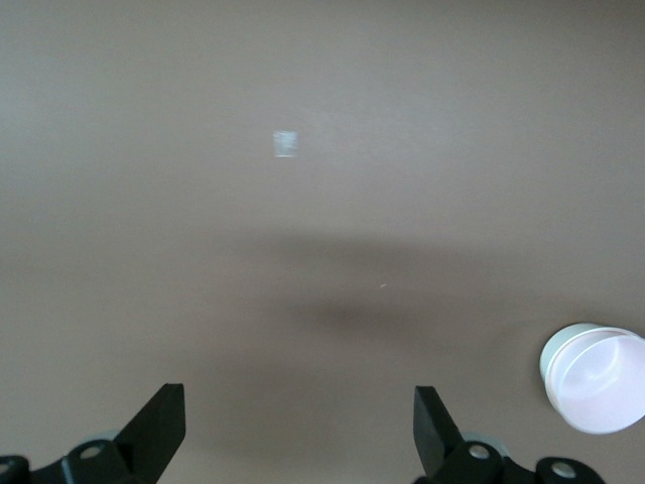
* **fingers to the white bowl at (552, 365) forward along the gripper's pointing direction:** 27.6 cm
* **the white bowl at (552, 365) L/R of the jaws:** Right
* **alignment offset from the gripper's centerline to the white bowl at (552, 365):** Right by 27.2 cm, down by 10.0 cm
